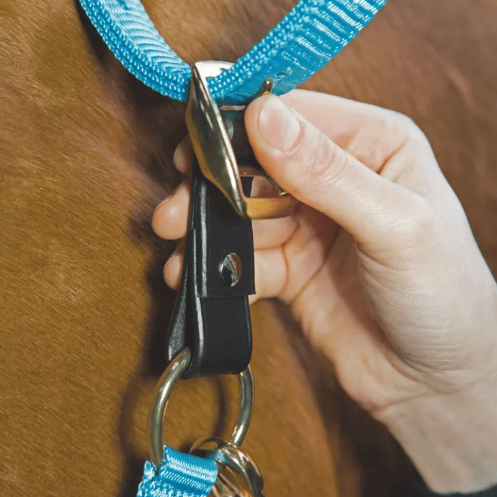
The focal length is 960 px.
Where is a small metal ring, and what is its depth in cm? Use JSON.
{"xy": [167, 390], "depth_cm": 30.5}
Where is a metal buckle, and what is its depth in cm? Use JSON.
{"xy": [224, 151], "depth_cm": 29.1}
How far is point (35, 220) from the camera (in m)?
0.308
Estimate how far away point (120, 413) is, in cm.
32.8
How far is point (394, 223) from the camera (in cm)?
35.7
